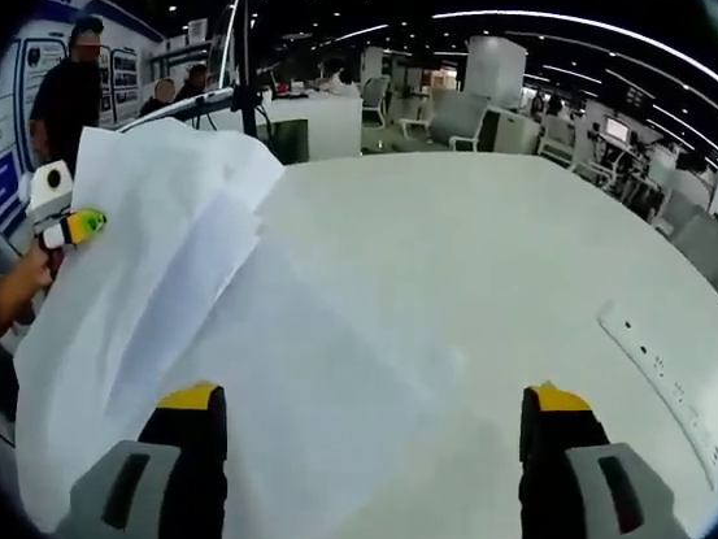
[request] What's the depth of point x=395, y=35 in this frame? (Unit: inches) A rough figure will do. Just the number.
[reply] 155
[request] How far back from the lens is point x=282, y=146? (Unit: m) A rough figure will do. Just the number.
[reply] 1.62
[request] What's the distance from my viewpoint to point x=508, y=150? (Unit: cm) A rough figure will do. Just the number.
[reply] 269
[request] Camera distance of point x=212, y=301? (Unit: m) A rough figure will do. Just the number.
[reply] 0.16
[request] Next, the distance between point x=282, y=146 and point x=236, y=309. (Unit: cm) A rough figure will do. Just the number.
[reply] 171
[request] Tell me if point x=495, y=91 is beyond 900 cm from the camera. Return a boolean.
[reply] false
